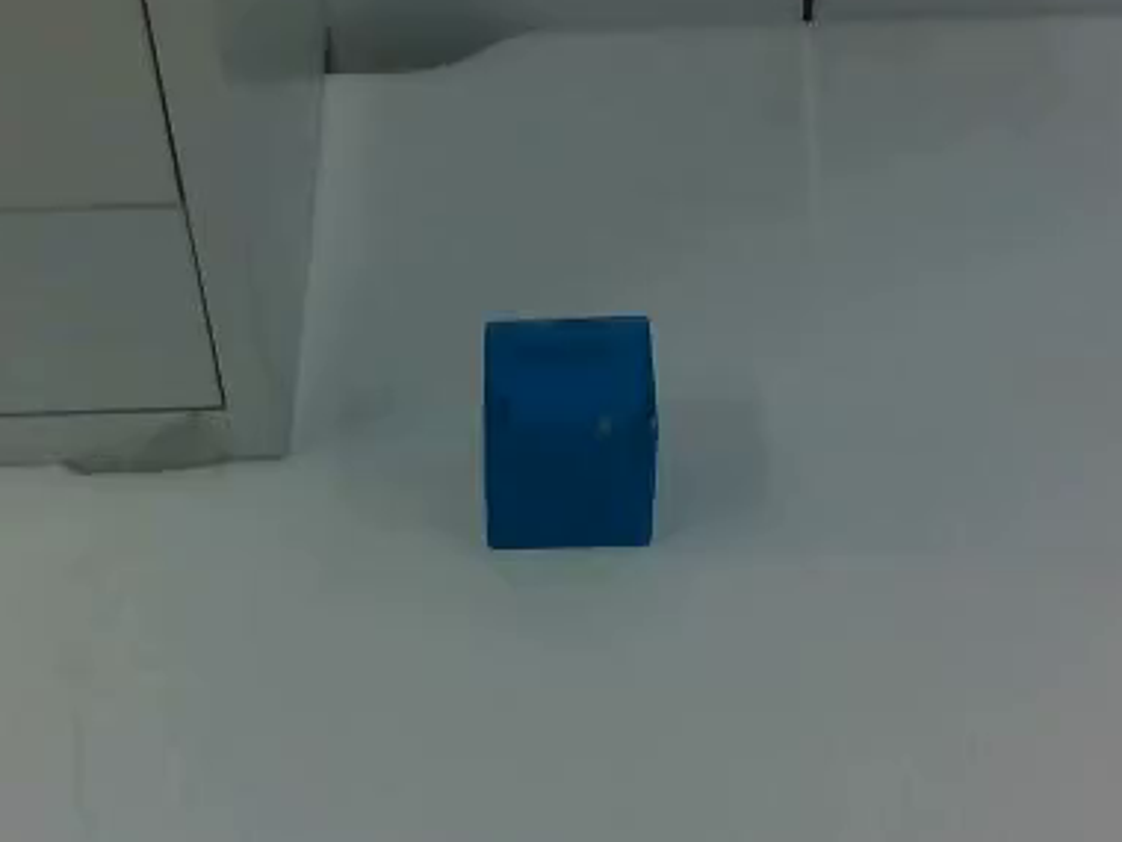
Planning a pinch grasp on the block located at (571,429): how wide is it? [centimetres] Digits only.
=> 5.0
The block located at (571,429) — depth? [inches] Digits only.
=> 20.0
